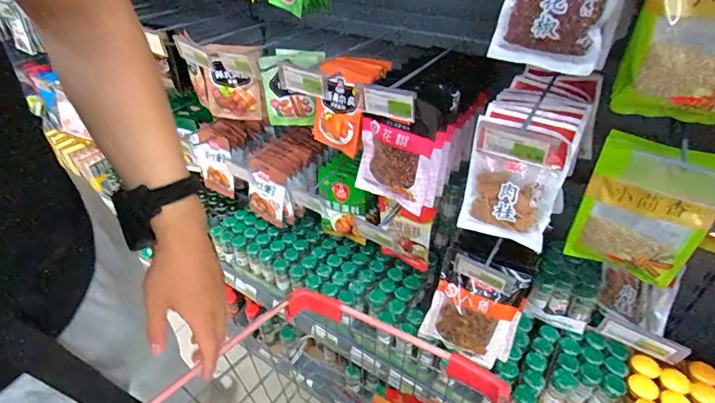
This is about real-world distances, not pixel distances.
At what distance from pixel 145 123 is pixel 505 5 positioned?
0.463 m

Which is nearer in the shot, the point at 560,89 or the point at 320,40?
the point at 560,89

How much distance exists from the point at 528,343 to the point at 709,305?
1.065 ft

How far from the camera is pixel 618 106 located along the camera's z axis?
47.5cm

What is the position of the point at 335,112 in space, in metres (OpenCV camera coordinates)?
(-0.042, -0.170, 0.749)

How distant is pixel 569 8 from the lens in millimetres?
451

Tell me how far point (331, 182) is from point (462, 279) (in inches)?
14.85

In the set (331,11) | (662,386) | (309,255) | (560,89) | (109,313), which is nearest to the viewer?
(109,313)

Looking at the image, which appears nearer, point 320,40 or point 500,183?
point 500,183

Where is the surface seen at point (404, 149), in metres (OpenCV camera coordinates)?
(0.079, -0.088, 0.662)

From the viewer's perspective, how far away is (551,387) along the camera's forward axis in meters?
0.746

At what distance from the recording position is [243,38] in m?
1.021

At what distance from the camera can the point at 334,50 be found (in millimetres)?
937

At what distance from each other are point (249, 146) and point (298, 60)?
13.65 inches

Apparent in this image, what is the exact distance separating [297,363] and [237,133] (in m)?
0.652

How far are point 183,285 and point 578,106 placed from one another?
57.4 centimetres

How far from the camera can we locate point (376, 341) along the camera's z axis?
888 mm

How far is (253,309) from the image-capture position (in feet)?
3.529

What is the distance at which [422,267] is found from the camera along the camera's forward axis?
0.873 metres

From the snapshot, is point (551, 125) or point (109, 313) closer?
point (109, 313)

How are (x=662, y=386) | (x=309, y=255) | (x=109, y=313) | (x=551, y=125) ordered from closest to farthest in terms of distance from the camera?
(x=109, y=313), (x=551, y=125), (x=662, y=386), (x=309, y=255)

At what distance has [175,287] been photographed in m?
0.414

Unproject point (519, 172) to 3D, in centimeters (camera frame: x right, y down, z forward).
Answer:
(23.2, -4.1, 56.3)
